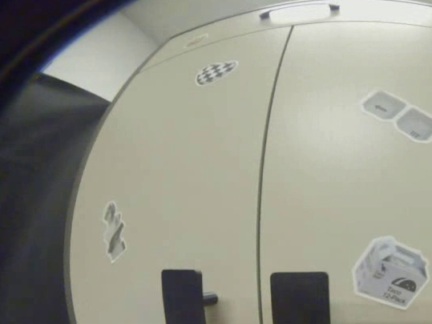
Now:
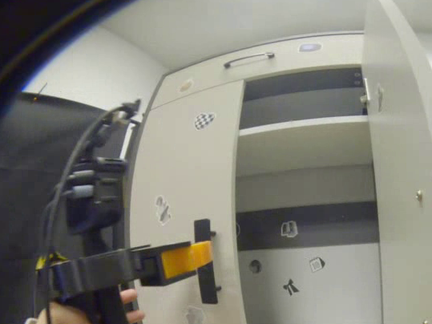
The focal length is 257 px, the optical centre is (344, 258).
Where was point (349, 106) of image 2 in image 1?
hidden
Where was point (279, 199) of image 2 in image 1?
hidden
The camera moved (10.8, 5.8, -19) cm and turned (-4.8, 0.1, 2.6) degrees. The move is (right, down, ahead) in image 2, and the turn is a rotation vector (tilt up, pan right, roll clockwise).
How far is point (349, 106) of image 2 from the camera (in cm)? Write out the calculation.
Match in image 1: hidden, so can't triangulate
Depth: about 48.7 cm
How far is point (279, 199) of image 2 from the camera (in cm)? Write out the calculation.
Match in image 1: hidden, so can't triangulate
Depth: about 62.2 cm
